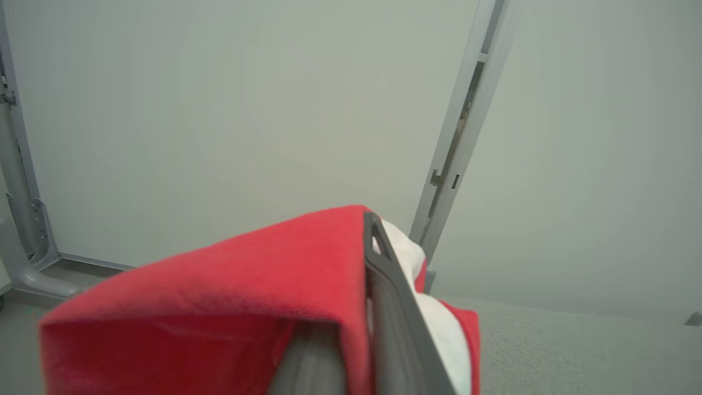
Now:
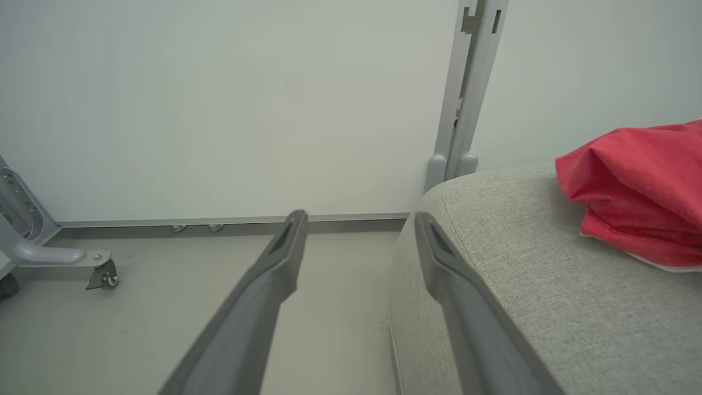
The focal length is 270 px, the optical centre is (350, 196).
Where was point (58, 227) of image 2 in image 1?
[58, 257]
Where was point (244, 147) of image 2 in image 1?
[250, 229]
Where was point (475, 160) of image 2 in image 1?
[433, 274]
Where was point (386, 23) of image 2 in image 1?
[378, 167]
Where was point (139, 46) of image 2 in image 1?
[193, 142]
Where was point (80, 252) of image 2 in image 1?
[77, 288]
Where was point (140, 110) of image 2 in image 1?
[176, 184]
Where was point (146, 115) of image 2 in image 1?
[179, 189]
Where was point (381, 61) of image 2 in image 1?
[370, 190]
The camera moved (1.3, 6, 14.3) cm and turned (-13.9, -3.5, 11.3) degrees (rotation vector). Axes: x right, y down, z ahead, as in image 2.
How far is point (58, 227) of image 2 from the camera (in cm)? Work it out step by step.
In image 1: (58, 257)
Lens distortion: too large to triangulate
Depth ~ 66.2 cm
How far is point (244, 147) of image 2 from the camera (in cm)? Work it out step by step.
In image 1: (250, 229)
Lens distortion: small
Corrected for the turn = (250, 229) rotated by (13.9, 3.5, -11.3) degrees = (271, 180)
Parallax in y = 180 - 147 = 33 px
Pixels from centre = 180 - 196 = -16 px
Depth = (focal length * move down - pixels from centre * move ahead) / parallax = (270 * 6 - (-16) * 14.3) / 33 = (1620 - (-228.8)) / 33 = 1848.8 / 33 = 56.0 cm
